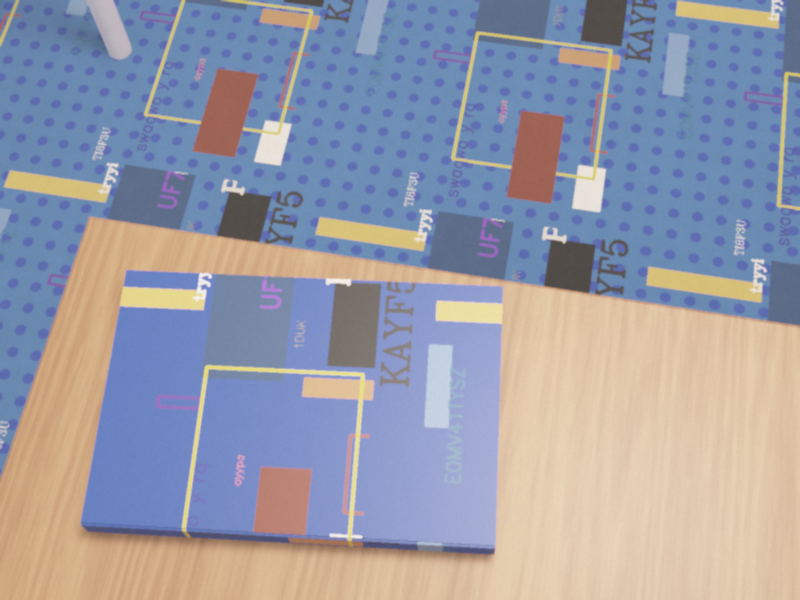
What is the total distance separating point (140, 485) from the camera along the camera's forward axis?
1.558 feet

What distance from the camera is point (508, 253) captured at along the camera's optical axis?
1256 mm

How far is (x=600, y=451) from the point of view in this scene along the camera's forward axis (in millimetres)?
488

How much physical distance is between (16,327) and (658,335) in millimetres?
900

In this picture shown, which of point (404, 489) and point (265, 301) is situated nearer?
point (404, 489)

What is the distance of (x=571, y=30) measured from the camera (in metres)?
1.38

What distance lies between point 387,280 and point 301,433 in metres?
0.09

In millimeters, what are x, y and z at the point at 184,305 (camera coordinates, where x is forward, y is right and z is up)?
(509, -96, -2)

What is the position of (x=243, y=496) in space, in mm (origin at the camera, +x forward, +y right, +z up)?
(472, -65, -81)

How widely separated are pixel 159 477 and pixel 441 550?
0.12 metres

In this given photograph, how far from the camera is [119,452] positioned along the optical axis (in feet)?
1.58

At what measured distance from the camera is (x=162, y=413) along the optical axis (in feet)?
1.60

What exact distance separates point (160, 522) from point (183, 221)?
2.786 feet

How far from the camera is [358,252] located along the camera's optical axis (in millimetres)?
1262

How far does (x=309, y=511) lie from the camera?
18.43 inches

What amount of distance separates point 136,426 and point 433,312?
0.449 ft

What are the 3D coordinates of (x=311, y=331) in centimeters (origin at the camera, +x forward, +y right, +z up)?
(50.2, -3.9, -1.4)

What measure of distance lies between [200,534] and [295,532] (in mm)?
40

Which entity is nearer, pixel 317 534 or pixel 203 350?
pixel 317 534

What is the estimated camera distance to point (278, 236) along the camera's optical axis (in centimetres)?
127.4
